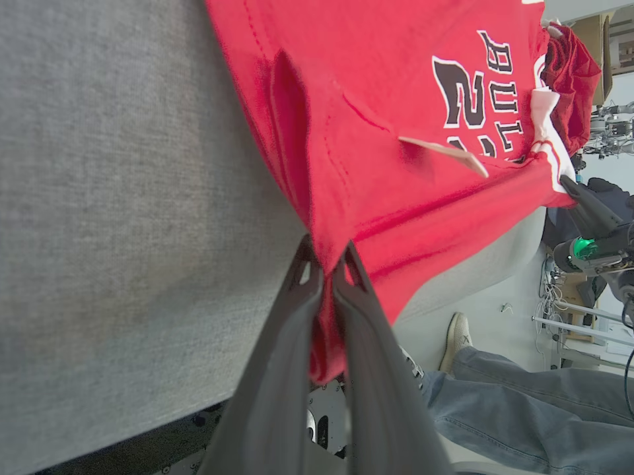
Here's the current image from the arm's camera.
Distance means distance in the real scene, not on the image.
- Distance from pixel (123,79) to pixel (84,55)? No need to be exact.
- 1 cm
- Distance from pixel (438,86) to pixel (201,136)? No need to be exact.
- 15 cm
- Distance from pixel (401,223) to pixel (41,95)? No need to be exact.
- 14 cm
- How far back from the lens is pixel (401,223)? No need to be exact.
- 16 cm
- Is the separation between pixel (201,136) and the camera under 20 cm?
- yes
